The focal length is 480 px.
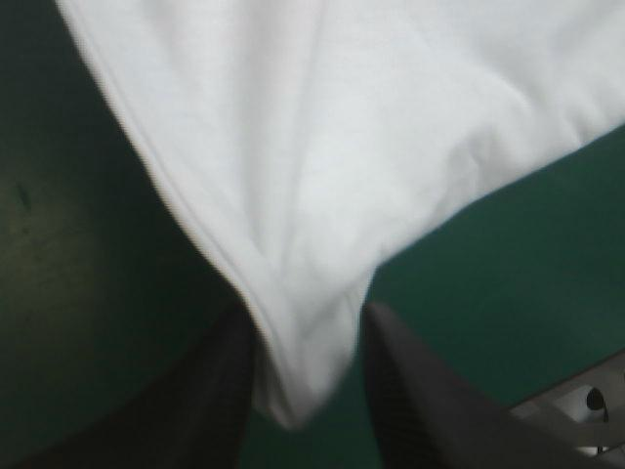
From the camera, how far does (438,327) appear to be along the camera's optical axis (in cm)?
20.1

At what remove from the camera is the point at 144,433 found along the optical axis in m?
0.066

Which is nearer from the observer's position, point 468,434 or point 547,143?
point 468,434

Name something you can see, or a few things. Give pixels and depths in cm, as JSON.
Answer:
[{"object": "T-shirt", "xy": [341, 148], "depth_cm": 17.4}]

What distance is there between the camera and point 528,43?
0.183 metres

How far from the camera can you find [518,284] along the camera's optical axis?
203 millimetres

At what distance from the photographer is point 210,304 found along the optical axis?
179 mm

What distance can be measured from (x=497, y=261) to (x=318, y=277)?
0.079 metres

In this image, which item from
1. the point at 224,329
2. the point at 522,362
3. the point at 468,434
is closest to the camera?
the point at 468,434

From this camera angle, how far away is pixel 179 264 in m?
0.173

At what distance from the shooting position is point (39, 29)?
15.1 cm

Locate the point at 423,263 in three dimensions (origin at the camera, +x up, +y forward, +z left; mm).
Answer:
(-21, 193, -46)

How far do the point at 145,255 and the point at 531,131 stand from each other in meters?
0.151

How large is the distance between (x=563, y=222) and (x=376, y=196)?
0.084m

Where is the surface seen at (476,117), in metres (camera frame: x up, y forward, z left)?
(0.035, 0.182, -0.063)

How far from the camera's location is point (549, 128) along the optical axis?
0.616 ft

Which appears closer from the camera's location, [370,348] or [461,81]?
[370,348]

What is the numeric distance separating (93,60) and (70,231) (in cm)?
5.7
